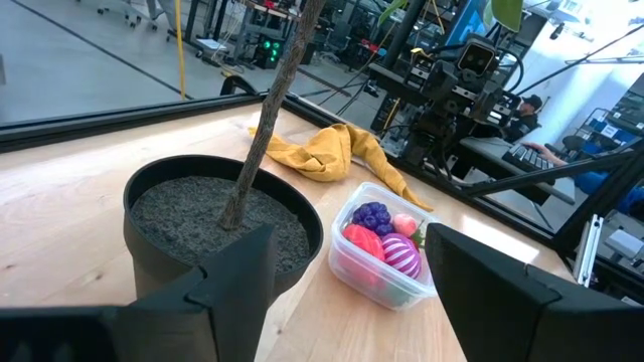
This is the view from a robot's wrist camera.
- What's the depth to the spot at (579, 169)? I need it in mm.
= 621
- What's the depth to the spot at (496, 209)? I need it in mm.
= 694
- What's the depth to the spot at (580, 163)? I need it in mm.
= 622
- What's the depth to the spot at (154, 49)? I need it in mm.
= 3026
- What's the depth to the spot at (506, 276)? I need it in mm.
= 68
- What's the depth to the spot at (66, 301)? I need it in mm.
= 213
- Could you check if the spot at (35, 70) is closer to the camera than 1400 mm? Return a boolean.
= false
